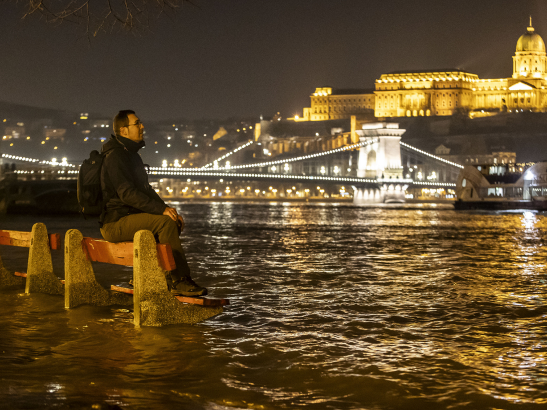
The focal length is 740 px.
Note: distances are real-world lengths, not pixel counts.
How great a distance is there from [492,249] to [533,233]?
8830mm

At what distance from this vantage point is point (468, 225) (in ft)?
98.3

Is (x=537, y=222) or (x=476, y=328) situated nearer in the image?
(x=476, y=328)

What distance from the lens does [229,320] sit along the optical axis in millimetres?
6188

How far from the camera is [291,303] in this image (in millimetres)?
7236

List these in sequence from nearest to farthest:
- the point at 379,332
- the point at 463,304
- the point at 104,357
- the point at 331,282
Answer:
1. the point at 104,357
2. the point at 379,332
3. the point at 463,304
4. the point at 331,282

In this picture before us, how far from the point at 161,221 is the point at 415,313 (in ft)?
8.21

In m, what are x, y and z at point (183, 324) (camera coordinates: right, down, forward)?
(-0.71, 0.94, 5.83)

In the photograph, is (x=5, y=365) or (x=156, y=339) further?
(x=156, y=339)

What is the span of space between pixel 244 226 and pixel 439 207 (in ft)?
143

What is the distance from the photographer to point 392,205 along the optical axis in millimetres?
78818

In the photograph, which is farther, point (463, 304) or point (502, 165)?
point (502, 165)

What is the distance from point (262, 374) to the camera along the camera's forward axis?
173 inches

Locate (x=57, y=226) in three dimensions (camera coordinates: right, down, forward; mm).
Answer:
(-8064, 818, 27514)

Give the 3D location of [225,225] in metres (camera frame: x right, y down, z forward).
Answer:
(-1.92, 0.83, 29.50)

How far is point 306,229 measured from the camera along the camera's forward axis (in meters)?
26.0

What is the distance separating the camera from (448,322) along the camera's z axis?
6.12m

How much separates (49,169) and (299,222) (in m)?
27.9

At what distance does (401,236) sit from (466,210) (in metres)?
37.9

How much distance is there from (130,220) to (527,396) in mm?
3084

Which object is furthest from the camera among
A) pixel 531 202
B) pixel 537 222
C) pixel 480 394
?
pixel 531 202

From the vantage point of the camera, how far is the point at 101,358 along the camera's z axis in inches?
185

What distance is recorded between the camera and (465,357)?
4.81 m
